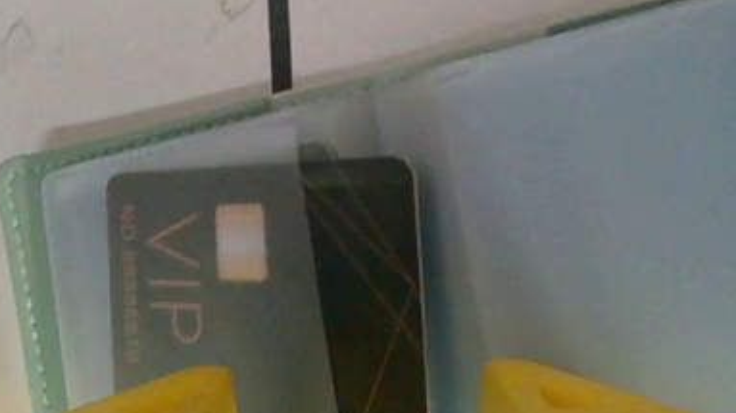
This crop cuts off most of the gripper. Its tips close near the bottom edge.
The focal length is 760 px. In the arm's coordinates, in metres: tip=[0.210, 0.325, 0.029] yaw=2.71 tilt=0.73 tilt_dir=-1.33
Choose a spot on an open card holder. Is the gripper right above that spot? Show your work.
Open card holder: at (644, 179)
Where the gripper would land: (379, 394)
Gap right in the picture ≈ 0.034 m
Gap up in the picture ≈ 0.028 m
Picture right, in the arm's axes = (cos(yaw), sin(yaw)) = (cos(2.71), sin(2.71)) = (-0.908, 0.418)
Picture up, in the arm's axes = (-sin(yaw), cos(yaw)) = (-0.418, -0.908)
Move = gap right × picture right + gap up × picture up = 0.034 × (-0.908, 0.418) + 0.028 × (-0.418, -0.908) = (-0.043, -0.011) m
Target = tip + move = (0.210, 0.325) + (-0.043, -0.011) = (0.167, 0.314) m
Distance to move = √((-0.043)² + (-0.011)²) = 0.044 m
Lined up (within 0.02 m)? 0.044 ≥ 0.02, so no
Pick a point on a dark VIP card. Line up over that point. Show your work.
Dark VIP card: at (241, 292)
Where the gripper would land: (379, 394)
Gap right in the picture ≈ -0.021 m
Gap up in the picture ≈ 0.012 m
Picture right, in the arm's axes = (cos(yaw), sin(yaw)) = (cos(2.71), sin(2.71)) = (-0.908, 0.418)
Picture up, in the arm's axes = (-sin(yaw), cos(yaw)) = (-0.418, -0.908)
Move = gap right × picture right + gap up × picture up = -0.021 × (-0.908, 0.418) + 0.012 × (-0.418, -0.908) = (0.014, -0.020) m
Target = tip + move = (0.210, 0.325) + (0.014, -0.020) = (0.224, 0.305) m
Distance to move = √(0.014² + (-0.020)²) = 0.024 m
Lined up before moving (within 0.02 m)? 0.024 ≥ 0.02, so no
